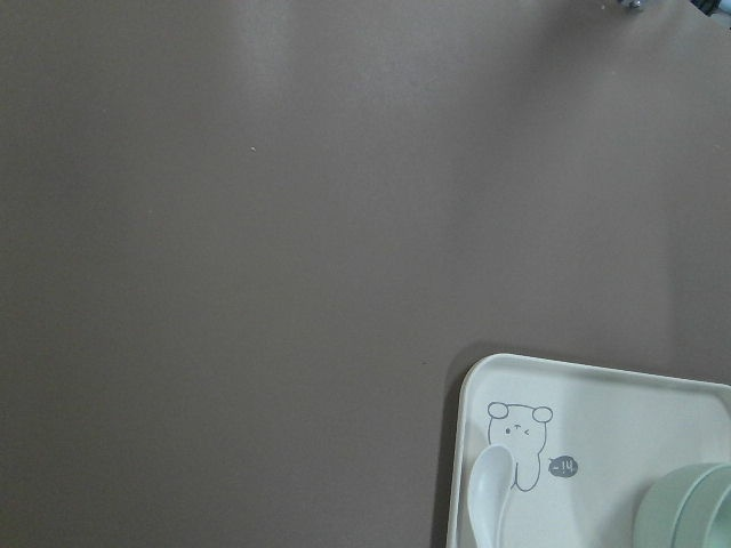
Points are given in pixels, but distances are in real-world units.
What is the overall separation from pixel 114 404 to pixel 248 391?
7.4 cm

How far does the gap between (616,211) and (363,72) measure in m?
0.249

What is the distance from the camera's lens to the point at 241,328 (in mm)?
326

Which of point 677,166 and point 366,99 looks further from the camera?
point 677,166

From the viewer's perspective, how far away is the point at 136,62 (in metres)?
0.319

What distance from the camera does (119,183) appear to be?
30.8 centimetres

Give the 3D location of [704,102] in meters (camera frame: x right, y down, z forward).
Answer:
(0.334, -0.173, 0.523)

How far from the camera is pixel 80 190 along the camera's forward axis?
0.300 meters

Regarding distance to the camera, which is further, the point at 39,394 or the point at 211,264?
the point at 211,264

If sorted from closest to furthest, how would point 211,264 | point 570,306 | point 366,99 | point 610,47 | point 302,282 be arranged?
point 211,264 < point 302,282 < point 366,99 < point 570,306 < point 610,47

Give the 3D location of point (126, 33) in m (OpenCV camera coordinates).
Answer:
(-0.144, -0.146, 0.318)

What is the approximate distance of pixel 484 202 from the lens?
407mm

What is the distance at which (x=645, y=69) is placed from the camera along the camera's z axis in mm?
494

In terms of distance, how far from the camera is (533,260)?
42.0 cm

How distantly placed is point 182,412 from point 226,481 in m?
0.049

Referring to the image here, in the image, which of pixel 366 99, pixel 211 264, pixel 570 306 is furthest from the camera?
pixel 570 306

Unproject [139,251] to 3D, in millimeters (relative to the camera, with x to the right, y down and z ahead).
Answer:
(-131, -15, 308)

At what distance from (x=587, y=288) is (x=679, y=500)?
0.550 feet

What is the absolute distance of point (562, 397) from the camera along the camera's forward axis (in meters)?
0.415

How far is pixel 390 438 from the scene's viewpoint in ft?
1.169

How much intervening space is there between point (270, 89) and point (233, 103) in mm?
27

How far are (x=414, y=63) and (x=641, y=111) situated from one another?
23.4 centimetres

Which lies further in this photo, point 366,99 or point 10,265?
point 366,99
